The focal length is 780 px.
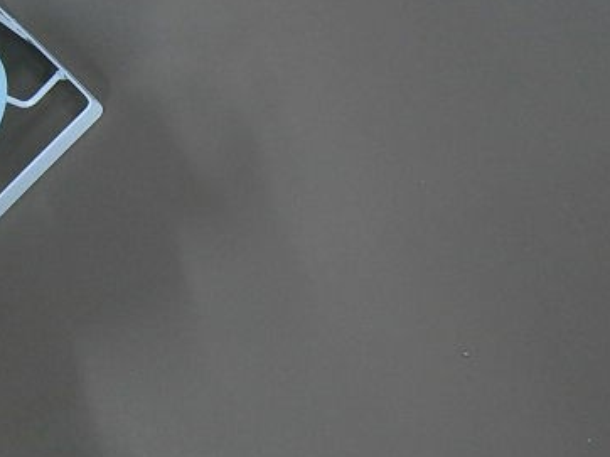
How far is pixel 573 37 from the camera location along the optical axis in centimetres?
39.1

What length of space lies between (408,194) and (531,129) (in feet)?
0.232

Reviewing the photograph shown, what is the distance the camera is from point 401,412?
377 mm

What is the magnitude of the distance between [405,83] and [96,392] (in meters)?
0.221

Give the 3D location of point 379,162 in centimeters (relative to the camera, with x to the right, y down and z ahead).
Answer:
(3.8, -3.4, 39.9)

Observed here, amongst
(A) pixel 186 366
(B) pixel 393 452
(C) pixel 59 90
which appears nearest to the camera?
(B) pixel 393 452

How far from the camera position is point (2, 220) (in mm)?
431

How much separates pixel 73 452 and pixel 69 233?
11.1cm

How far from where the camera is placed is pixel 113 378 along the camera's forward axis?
40.6cm

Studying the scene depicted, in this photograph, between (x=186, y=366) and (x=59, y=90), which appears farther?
(x=59, y=90)

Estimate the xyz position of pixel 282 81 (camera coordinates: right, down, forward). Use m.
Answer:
(-0.012, -0.078, 0.415)

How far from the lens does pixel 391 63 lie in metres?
0.406

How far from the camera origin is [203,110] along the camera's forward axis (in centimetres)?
42.0

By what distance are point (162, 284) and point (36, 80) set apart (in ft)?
0.441

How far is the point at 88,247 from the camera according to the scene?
420 mm

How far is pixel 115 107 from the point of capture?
1.410 feet

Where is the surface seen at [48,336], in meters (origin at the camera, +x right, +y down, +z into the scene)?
(-0.131, 0.055, 0.416)

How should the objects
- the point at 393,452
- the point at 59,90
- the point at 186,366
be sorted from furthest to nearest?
the point at 59,90
the point at 186,366
the point at 393,452

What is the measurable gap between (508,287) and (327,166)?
0.110 meters

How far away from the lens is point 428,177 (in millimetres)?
393

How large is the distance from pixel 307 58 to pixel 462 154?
97mm

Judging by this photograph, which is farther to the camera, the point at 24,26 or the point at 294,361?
the point at 24,26

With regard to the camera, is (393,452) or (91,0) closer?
(393,452)
